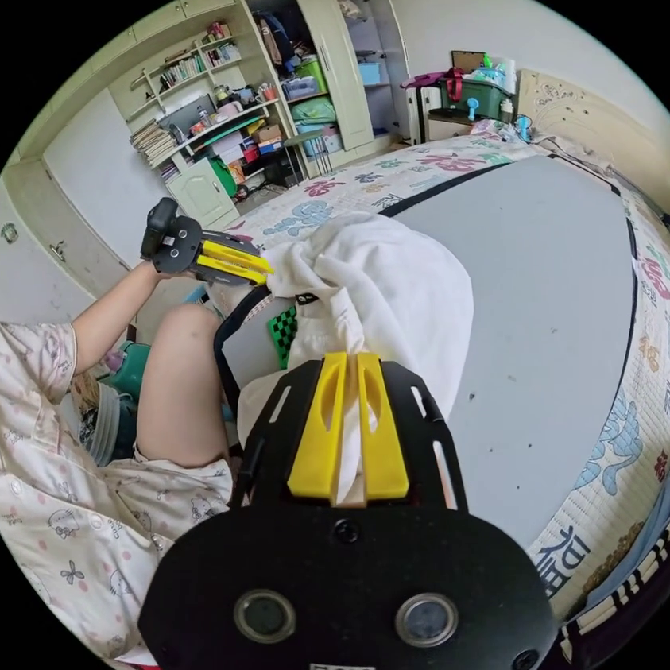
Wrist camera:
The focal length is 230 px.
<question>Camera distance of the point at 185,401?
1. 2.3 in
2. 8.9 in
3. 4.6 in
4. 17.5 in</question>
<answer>4.</answer>
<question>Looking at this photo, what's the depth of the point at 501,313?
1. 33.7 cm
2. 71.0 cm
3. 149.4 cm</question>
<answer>1.</answer>
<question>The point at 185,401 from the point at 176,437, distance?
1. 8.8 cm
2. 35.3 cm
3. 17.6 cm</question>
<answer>1.</answer>
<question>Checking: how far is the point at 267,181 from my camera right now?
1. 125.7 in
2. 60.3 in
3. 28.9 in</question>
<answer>1.</answer>
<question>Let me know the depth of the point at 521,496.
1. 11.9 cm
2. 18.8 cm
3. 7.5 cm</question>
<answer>2.</answer>
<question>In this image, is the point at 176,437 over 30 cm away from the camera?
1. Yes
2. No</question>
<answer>1.</answer>
